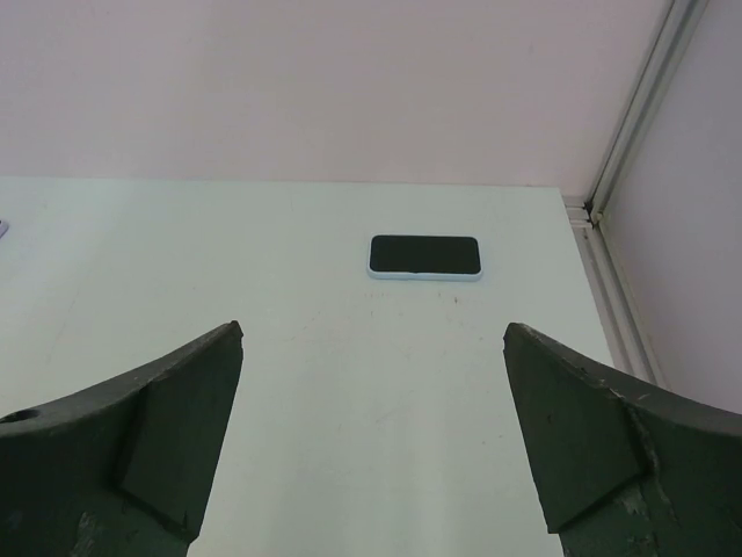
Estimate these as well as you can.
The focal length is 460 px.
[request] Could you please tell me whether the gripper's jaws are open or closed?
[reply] Open, holding nothing
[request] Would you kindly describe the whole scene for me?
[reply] A dark two-jawed gripper reaches in over a pale, mostly bare tabletop. A flat rectangular object with a black top and a light-coloured edge lies on the table, and a small part of something else shows at the far left edge. Behind the table is a plain pale wall, with a metallic frame or rail running along the right side.
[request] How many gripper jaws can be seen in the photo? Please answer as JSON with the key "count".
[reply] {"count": 2}
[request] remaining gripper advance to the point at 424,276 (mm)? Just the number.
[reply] 291
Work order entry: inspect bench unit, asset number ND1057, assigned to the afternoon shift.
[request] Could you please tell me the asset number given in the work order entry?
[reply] The asset number is ND1057.
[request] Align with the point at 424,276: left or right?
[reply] right
